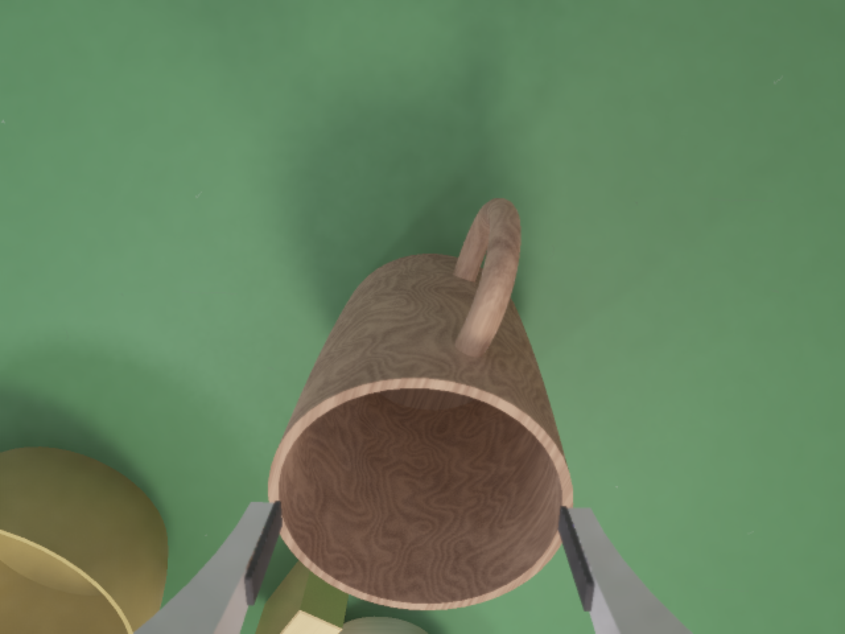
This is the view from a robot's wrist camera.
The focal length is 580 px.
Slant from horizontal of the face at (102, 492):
75 deg
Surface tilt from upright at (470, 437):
3 deg
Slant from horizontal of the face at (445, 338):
90 deg
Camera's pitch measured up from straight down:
26 deg
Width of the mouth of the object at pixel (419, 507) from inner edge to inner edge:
9.0 centimetres
